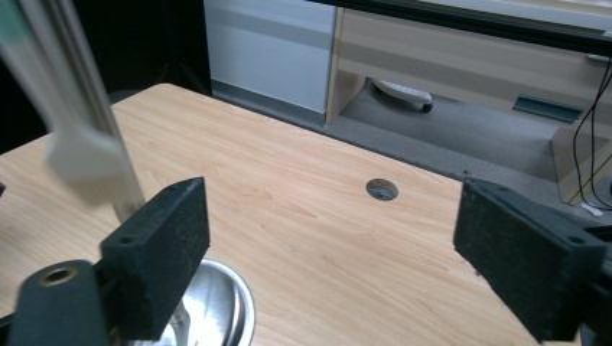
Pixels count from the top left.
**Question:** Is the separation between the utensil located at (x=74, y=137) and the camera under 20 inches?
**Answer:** Yes

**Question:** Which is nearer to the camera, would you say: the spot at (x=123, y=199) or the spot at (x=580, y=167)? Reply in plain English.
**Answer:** The spot at (x=123, y=199) is closer.

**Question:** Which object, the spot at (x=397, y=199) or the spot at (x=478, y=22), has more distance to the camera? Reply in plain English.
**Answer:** The spot at (x=478, y=22) lies farther out.

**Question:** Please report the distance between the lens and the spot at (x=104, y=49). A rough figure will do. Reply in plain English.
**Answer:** The spot at (x=104, y=49) sits about 53 inches away.

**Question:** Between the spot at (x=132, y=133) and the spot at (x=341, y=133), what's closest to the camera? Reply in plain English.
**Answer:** Looks like the spot at (x=132, y=133).

